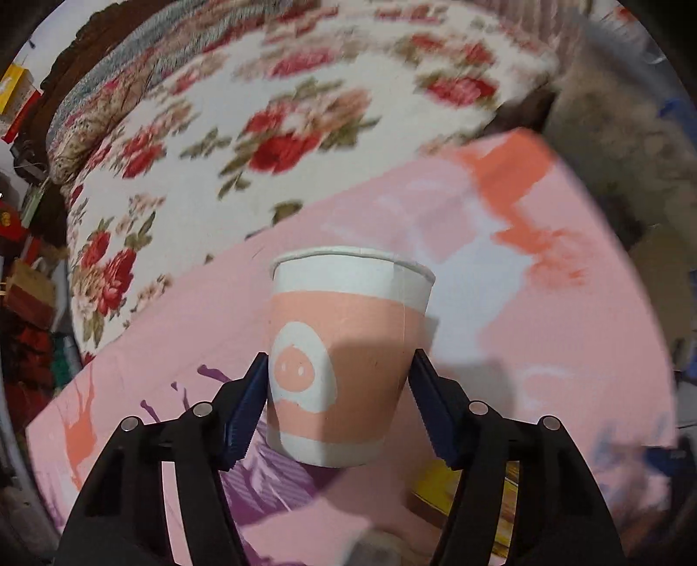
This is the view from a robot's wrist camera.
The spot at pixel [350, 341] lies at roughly 9.3cm from the camera.
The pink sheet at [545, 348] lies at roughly 15.8cm from the camera.
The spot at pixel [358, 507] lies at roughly 14.1cm from the camera.
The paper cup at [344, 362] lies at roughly 9.3cm from the camera.
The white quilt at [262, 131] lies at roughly 35.5cm from the camera.
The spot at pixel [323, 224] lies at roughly 21.6cm from the camera.
